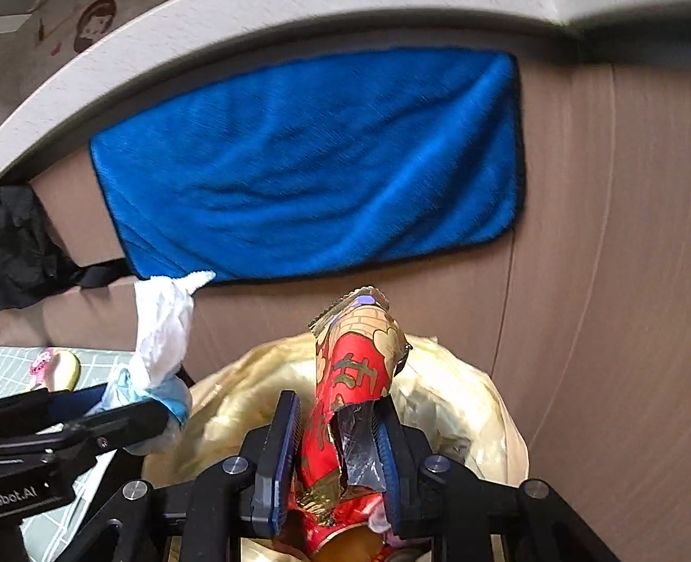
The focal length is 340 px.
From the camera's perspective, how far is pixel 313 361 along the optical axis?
0.29m

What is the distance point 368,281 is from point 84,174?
0.30 metres

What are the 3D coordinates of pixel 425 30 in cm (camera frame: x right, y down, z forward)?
(5.7, -17.8, 18.5)

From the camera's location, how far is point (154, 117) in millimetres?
218

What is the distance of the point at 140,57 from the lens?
0.589 feet

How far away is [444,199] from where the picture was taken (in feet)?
0.79

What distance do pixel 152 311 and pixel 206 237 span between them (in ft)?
0.40

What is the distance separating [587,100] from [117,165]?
381 mm

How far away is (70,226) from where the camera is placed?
0.28 meters

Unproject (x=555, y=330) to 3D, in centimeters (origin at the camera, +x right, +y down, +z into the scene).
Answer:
(19.8, 4.2, 26.9)

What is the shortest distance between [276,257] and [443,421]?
7.58 inches

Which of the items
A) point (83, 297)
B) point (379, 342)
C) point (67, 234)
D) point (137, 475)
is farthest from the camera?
point (83, 297)

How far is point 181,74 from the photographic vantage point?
8.08 inches

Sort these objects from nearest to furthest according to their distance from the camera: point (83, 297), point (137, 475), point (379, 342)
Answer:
point (379, 342) < point (137, 475) < point (83, 297)

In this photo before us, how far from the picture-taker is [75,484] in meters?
0.18

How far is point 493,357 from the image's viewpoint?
32.1 cm

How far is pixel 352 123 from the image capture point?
0.22m

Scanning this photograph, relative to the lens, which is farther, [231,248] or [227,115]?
[231,248]

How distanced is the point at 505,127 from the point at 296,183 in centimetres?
16.3

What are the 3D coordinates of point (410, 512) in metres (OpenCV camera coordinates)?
(0.015, 0.051, 0.061)

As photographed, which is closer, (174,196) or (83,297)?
(174,196)

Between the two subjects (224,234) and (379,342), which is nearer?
(379,342)

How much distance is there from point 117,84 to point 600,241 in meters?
0.39
